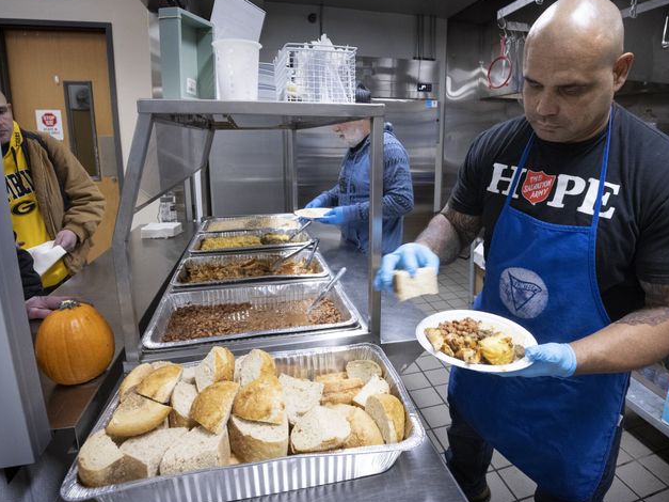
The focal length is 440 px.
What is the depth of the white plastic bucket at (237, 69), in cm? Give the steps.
Edges: (237, 38), (237, 101)
Real size ≈ 19.3 cm
Apparent size = 101 - 38 = 63 px
Distance from the camera = focal length · real size / apparent size = 440 · 19.3 / 63 = 134.8 cm
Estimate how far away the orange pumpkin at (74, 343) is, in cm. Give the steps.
Edges: (74, 301), (74, 386)
Real size ≈ 23.5 cm
Apparent size = 386 - 301 = 85 px
Distance from the camera = focal length · real size / apparent size = 440 · 23.5 / 85 = 121.6 cm
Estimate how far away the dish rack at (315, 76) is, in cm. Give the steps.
Edges: (274, 71), (355, 71)
Real size ≈ 26.9 cm
Apparent size = 355 - 274 = 81 px
Distance from the camera = focal length · real size / apparent size = 440 · 26.9 / 81 = 146.1 cm
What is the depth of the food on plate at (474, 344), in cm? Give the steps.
Edges: (425, 338), (522, 343)
Real size ≈ 26.7 cm
Apparent size = √((522 - 425)² + (343 - 338)²) = 97 px
Distance from the camera = focal length · real size / apparent size = 440 · 26.7 / 97 = 121.1 cm
